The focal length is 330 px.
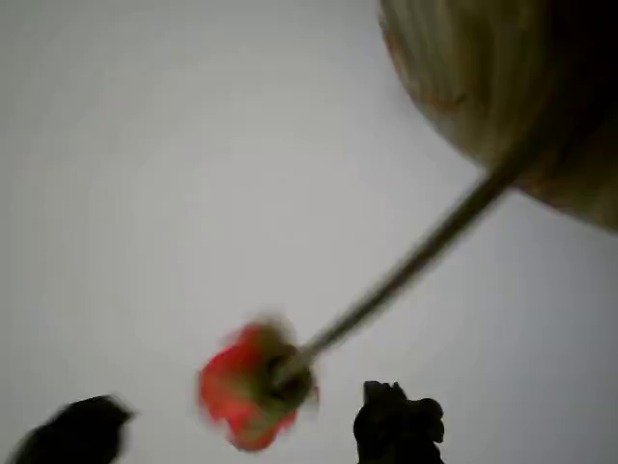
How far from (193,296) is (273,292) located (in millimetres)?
82

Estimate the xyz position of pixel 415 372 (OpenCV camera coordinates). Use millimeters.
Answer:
(144, 127, 361)

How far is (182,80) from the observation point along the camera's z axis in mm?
311

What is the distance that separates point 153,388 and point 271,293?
159mm

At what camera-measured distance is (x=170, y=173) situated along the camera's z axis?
0.324 metres

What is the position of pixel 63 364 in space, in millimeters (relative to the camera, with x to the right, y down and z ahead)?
(-226, 115, 348)

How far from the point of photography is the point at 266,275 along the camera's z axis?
34.3cm

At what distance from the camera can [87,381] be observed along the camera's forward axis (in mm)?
350

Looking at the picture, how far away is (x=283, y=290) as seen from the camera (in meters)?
0.345

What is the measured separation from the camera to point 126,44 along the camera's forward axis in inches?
12.03

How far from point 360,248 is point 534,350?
223 mm

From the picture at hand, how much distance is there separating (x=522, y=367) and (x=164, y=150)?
438mm

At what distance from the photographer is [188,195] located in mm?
328

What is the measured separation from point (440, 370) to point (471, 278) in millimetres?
104

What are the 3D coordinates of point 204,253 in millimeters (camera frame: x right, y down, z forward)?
(-79, 0, 338)

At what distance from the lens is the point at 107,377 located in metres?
0.350

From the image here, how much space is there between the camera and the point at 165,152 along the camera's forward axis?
32.1cm

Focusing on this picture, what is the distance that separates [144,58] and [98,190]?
129 mm
